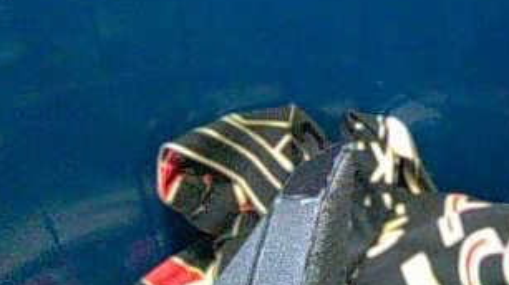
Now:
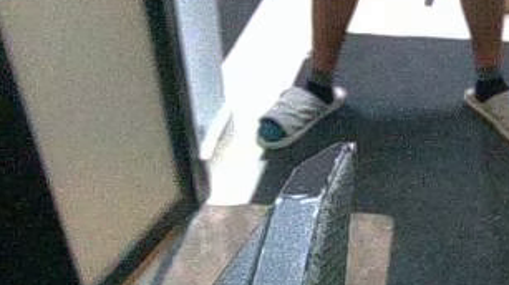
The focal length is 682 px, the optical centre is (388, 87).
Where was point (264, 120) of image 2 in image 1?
out of view
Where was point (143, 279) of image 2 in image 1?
hidden
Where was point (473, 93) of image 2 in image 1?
out of view
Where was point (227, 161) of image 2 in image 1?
out of view
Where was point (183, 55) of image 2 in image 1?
out of view
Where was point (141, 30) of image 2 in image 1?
out of view
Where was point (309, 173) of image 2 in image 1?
on the gripper
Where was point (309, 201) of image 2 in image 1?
on the gripper
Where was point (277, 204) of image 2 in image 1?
on the gripper
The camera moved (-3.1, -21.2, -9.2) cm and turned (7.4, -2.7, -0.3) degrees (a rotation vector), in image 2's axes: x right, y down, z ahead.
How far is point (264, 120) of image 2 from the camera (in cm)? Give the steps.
Match in image 1: out of view, so can't triangulate
Depth ≈ 145.1 cm
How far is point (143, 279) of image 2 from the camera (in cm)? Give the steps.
Match in image 1: hidden, so can't triangulate
Depth ≈ 112.2 cm
